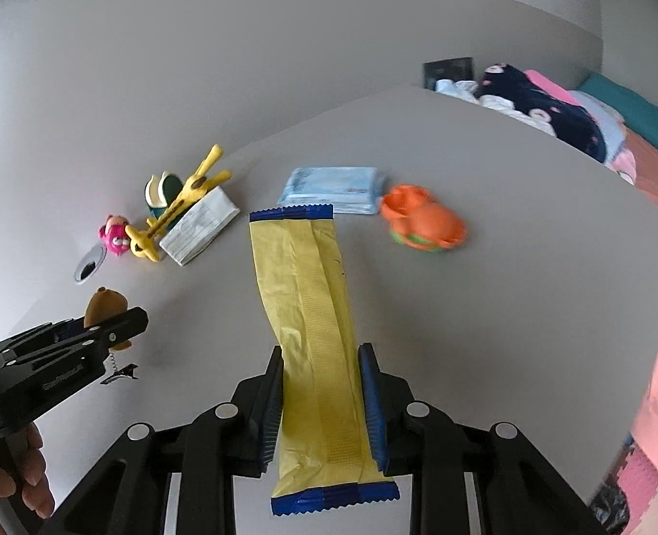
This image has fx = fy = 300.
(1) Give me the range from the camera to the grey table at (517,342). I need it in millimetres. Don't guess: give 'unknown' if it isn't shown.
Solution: 145
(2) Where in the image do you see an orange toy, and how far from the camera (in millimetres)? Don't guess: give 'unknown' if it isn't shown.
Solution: (420,221), 182 millimeters
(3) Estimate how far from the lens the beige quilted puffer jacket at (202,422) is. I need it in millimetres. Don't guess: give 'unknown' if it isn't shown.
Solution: unknown
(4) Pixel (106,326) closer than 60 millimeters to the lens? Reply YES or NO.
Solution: NO.
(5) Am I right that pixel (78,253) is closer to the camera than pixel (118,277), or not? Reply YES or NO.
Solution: NO.
